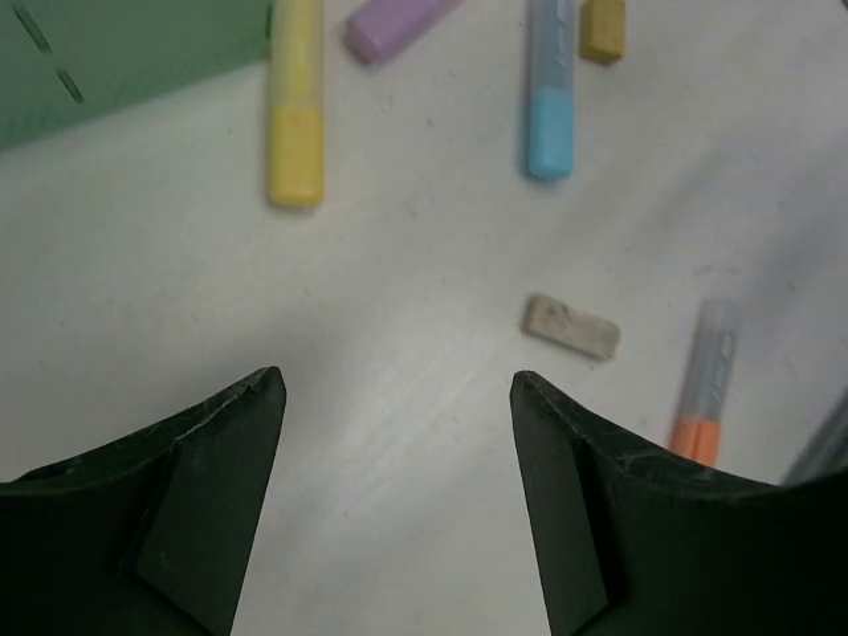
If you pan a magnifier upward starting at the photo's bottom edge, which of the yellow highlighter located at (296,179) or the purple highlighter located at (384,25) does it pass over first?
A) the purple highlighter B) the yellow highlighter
B
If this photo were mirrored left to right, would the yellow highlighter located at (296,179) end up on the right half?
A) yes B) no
A
